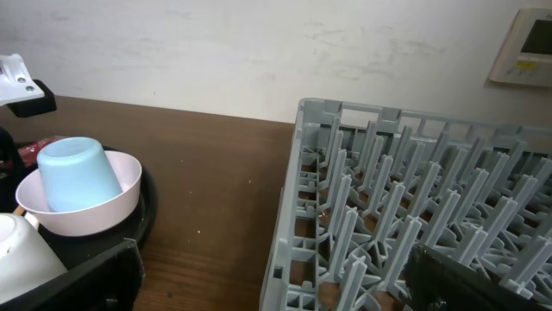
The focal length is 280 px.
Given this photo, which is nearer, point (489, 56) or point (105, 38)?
point (489, 56)

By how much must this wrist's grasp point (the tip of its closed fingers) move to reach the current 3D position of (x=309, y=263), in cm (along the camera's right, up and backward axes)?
(3.7, -7.6, -19.2)

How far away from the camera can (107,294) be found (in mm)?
77

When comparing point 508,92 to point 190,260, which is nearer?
point 190,260

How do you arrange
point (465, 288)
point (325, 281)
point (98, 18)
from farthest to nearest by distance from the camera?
point (98, 18), point (325, 281), point (465, 288)

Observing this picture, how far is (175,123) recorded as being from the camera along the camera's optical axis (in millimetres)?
581

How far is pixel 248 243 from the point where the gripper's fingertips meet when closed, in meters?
0.235

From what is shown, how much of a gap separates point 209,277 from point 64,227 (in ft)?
0.511

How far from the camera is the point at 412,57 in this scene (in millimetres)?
524

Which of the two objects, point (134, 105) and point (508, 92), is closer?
point (508, 92)

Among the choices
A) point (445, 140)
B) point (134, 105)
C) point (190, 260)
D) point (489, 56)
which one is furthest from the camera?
point (134, 105)

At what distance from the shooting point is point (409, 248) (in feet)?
0.791

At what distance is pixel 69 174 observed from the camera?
0.277 meters

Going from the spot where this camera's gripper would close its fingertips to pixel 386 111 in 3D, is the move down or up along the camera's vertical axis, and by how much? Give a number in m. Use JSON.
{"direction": "up", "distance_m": 0.102}

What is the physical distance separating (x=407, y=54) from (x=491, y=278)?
1.296 ft

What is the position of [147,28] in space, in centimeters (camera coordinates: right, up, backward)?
(-25.4, 25.4, -56.2)

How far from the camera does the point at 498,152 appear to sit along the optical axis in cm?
37.8

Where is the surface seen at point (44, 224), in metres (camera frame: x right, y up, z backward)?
(-0.232, -0.070, -0.280)

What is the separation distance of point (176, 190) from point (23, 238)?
197mm

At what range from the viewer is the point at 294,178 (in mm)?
248

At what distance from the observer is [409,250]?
24.2 centimetres

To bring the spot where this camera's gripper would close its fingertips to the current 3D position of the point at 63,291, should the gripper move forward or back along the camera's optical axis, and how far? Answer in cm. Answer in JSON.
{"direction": "back", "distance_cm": 3.4}

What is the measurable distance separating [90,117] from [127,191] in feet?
1.207

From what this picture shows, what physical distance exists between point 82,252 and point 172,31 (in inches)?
17.42

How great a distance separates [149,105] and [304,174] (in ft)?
1.386

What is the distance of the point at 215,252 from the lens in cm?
30.3

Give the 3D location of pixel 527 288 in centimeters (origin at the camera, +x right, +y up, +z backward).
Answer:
(24.9, -13.1, -27.3)
